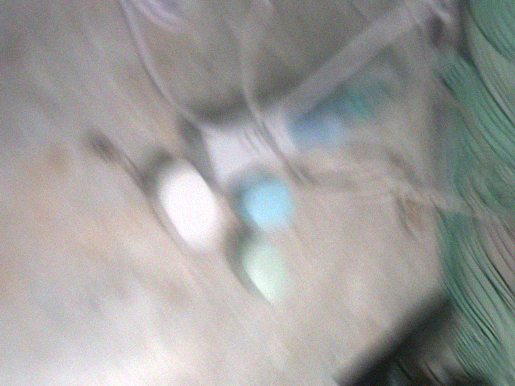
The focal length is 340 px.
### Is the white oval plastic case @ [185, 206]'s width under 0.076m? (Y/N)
Y

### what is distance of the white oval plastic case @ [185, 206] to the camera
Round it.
about 0.25m

